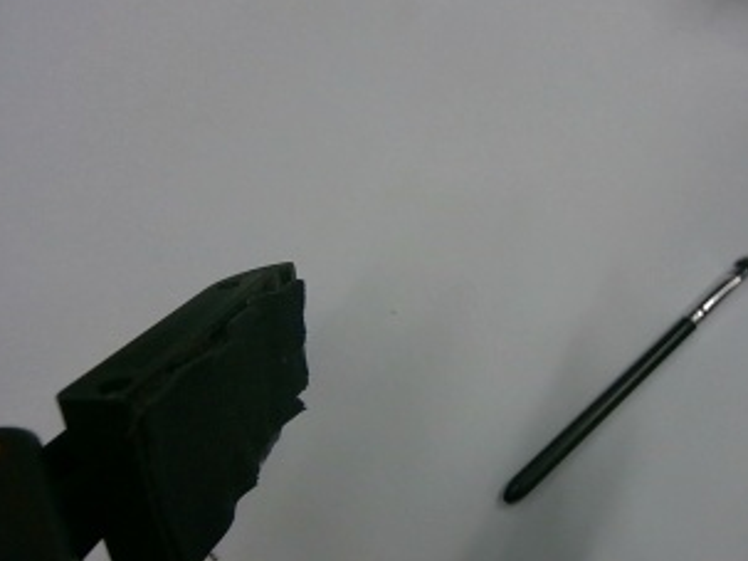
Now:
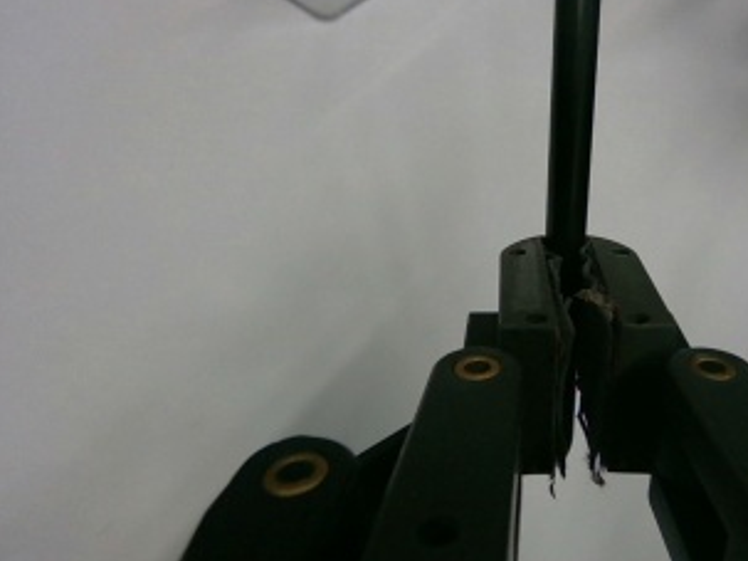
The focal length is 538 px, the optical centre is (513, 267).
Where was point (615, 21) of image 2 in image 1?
out of view
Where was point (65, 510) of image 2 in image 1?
[318, 246]
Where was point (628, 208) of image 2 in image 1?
[649, 54]
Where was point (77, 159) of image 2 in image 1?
[256, 65]
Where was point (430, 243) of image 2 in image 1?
[513, 86]
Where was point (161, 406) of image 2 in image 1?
[360, 189]
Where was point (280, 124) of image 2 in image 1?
[386, 31]
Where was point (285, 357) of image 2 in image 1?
[433, 157]
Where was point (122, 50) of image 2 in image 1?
[263, 2]
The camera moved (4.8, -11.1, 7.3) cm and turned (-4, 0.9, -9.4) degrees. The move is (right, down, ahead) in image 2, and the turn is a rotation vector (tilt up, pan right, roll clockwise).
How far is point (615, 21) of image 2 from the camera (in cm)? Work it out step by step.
Match in image 1: out of view, so can't triangulate
Estimated depth ≈ 31.0 cm
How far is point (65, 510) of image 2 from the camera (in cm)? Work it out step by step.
Match in image 1: (318, 246)
Lens distortion: small
Without the rotation = (318, 246) rotated by (4, -0.9, 9.4) degrees = (316, 175)
Shift in y = 175 - 510 = -335 px
Pixels from centre = 175 - 267 = -92 px
Depth = (focal length · move down - pixels from centre · move ahead) / shift = (538 · (-11.1) - (-92) · 7.3) / (-335) = (-5971.8 - (-671.6)) / (-335) = -5300.2 / (-335) = 15.8 cm
